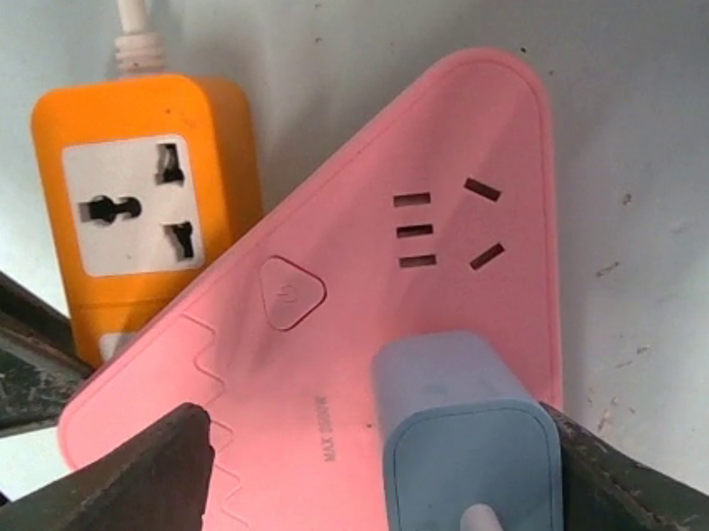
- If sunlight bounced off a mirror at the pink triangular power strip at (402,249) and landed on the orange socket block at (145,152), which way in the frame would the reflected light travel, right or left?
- left
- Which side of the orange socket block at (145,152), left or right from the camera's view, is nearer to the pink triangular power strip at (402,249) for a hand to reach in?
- right
